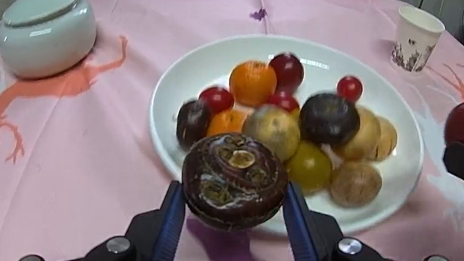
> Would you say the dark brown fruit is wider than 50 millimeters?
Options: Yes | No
No
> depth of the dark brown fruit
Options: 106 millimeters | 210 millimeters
106 millimeters
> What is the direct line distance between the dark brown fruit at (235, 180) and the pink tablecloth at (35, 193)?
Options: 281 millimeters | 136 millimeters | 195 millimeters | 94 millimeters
195 millimeters
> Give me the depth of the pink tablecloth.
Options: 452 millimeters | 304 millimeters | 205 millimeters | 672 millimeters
205 millimeters
